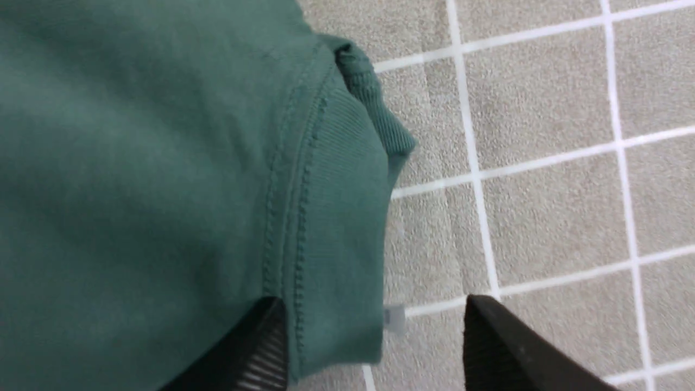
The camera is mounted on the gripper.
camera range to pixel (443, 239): 16.0 cm.
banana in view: Nope.
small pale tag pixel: (395, 318)
